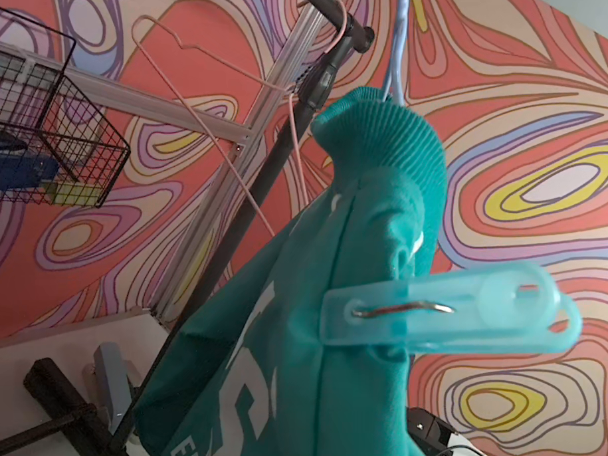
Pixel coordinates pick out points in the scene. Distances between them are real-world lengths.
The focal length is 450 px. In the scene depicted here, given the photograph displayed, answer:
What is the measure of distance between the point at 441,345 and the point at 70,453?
0.796 metres

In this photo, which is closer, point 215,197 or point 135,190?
point 135,190

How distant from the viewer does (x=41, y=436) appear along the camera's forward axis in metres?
0.701

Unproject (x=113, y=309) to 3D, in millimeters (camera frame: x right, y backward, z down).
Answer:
(-400, -1043, 169)

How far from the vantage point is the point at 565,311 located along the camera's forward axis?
7.1 centimetres

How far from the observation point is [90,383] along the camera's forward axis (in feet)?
2.783

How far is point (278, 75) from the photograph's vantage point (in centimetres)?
96.9

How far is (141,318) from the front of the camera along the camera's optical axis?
1059mm

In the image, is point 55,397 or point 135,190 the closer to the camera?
point 55,397

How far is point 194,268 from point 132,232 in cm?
18.4

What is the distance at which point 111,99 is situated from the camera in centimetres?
75.1

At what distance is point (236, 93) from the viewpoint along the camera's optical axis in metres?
0.941

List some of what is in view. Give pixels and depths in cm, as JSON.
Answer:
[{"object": "light blue clothespin", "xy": [448, 315], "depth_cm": 7.7}]

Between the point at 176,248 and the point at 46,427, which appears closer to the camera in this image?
the point at 46,427

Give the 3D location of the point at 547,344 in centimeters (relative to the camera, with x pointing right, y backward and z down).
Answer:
(4.2, -7.1, 1.9)

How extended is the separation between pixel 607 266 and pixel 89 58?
33.25 inches

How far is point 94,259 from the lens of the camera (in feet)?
3.042

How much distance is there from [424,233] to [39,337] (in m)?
0.956
